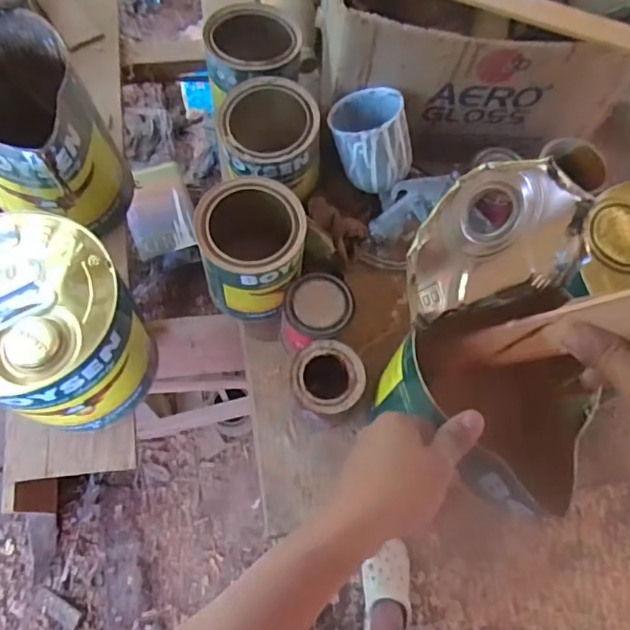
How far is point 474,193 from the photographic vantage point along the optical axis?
0.37 meters

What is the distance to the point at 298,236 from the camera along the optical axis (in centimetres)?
52.9

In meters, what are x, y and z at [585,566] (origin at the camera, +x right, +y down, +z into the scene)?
(0.615, 0.572, 1.256)

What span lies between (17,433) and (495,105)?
0.64m

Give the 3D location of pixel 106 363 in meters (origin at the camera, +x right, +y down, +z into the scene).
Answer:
(-0.185, 0.043, 0.490)

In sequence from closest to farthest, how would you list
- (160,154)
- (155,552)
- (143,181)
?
(155,552)
(143,181)
(160,154)

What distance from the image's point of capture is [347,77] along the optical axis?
585 mm

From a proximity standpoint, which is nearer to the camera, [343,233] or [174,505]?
[343,233]

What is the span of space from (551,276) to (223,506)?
3.330 feet

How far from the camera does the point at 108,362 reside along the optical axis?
49.2 centimetres

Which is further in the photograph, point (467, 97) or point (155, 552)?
point (155, 552)

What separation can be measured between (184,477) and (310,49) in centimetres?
93.1

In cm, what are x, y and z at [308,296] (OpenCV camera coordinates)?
(-0.6, -1.9, 55.8)

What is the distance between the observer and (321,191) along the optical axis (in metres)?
0.62

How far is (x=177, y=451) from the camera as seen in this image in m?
1.25

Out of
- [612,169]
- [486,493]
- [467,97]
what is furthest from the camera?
[612,169]

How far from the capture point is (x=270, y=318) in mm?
614

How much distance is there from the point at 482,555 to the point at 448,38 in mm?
1085

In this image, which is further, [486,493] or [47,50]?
[47,50]

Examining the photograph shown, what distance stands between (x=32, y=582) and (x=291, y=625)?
1178 mm

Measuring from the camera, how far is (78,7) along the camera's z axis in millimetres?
805

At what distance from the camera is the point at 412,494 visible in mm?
354

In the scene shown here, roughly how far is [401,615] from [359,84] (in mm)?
1047
